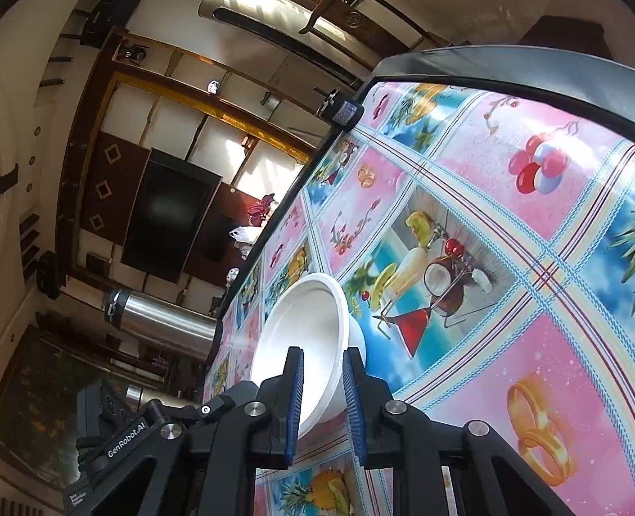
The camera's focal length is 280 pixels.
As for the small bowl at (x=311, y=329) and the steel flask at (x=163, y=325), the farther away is the steel flask.
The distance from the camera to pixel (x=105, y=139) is 1.79 metres.
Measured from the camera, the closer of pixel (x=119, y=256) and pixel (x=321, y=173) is pixel (x=321, y=173).
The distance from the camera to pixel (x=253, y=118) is 1.96 metres.
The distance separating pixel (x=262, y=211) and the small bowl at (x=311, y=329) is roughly 2.23 metres.
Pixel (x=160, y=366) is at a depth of 3.00 metres.
